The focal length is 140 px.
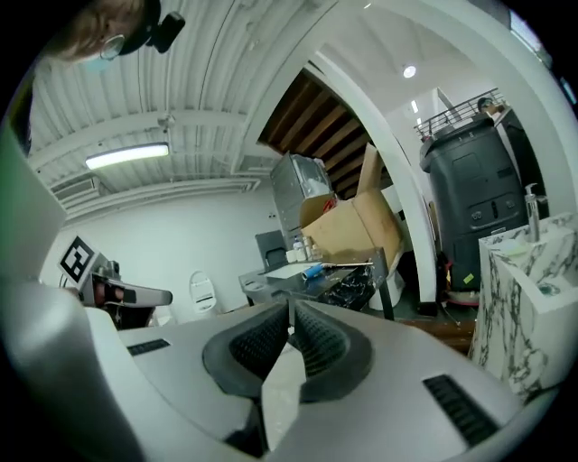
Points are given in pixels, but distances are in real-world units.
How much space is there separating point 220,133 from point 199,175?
3.932 ft

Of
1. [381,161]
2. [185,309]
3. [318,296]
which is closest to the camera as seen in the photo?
[318,296]

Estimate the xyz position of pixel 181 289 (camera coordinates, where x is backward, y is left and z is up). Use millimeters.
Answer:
(-2002, 1991, -1041)

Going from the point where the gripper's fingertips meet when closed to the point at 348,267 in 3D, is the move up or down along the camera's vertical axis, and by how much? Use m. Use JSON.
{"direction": "down", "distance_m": 0.086}

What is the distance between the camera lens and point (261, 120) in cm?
157.5

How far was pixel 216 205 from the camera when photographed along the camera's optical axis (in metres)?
2.774

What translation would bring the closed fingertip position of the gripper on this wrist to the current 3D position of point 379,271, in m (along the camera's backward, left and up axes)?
(-0.461, -0.428, -0.131)

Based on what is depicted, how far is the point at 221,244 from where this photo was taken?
2632mm

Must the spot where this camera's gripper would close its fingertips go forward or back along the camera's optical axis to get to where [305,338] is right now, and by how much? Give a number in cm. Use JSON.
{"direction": "back", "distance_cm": 2.3}

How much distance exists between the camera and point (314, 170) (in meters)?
1.633

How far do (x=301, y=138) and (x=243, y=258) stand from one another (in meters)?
2.560

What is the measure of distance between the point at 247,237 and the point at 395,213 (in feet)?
8.937

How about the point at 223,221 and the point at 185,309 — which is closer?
the point at 185,309

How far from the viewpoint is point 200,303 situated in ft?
6.530

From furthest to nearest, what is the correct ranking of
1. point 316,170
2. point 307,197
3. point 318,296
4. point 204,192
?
point 204,192 > point 316,170 > point 307,197 > point 318,296

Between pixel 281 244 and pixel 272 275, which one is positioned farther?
pixel 281 244

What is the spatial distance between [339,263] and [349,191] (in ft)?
8.904

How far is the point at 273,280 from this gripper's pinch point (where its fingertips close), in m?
0.606

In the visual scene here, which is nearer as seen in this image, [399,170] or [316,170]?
[399,170]

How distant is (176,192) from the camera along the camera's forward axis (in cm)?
224.2

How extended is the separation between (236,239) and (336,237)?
2465mm

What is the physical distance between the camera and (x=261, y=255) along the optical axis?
291.3cm

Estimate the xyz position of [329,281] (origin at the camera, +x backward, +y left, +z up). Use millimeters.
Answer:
(-416, -123, -160)

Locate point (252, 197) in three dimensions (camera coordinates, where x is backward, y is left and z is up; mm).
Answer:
(-3335, 975, 897)

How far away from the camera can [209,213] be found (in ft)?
8.692

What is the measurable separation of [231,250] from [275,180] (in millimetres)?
1771

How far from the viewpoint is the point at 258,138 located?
2.044 metres
